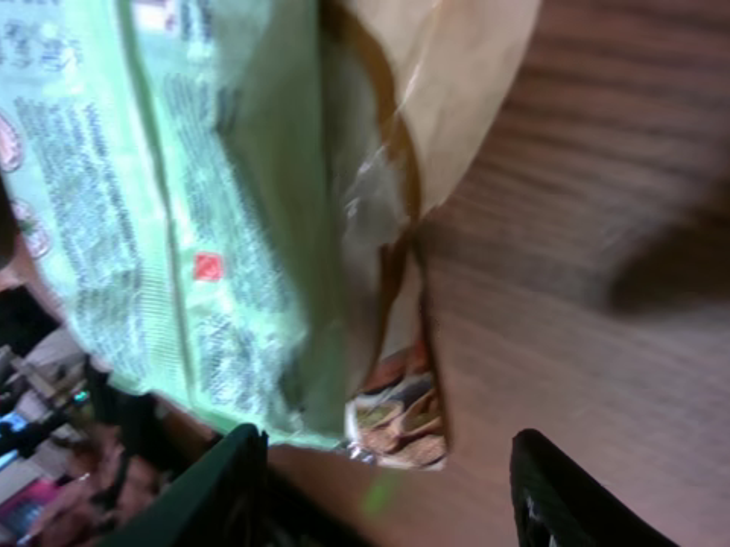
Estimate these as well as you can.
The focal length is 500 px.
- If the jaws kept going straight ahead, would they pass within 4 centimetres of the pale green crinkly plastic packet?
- No
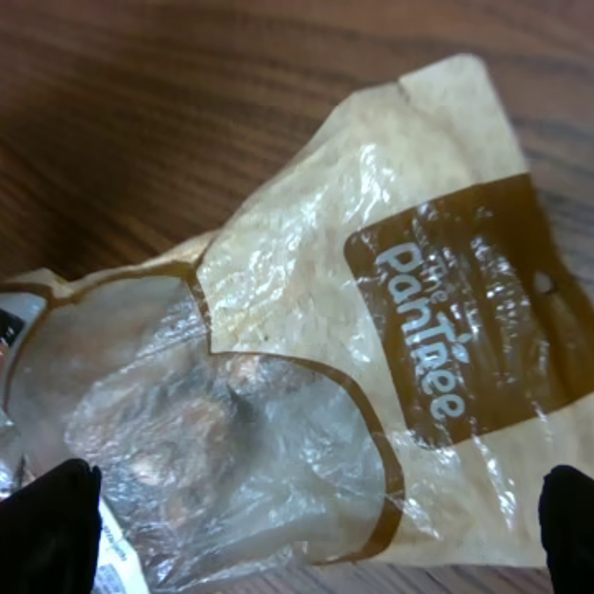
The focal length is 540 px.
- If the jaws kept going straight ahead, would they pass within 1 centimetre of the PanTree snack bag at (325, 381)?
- No
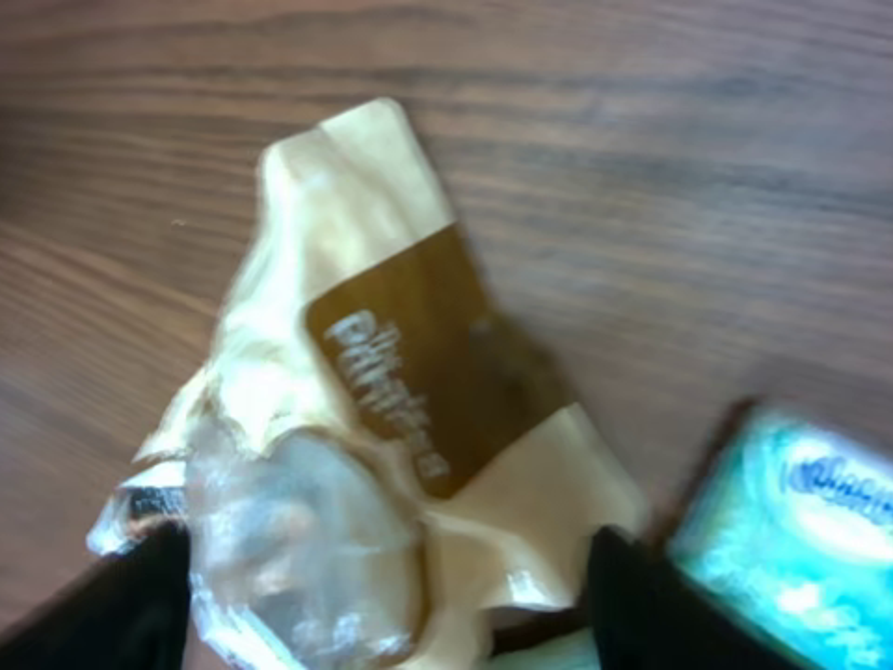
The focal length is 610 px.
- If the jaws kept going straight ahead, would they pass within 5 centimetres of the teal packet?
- No
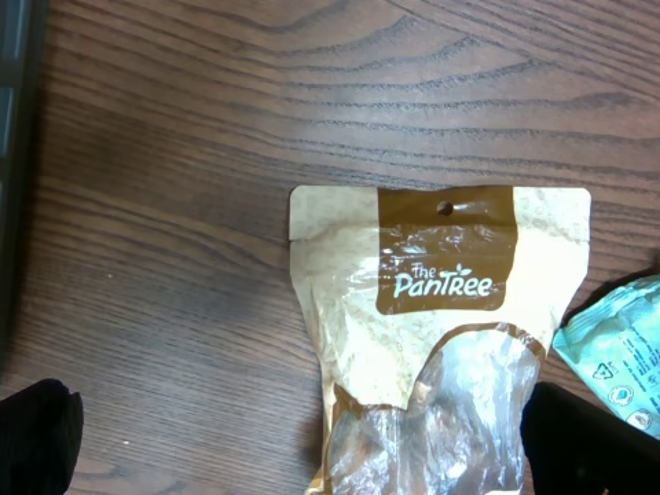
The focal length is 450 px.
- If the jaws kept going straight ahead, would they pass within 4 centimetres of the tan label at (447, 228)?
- No
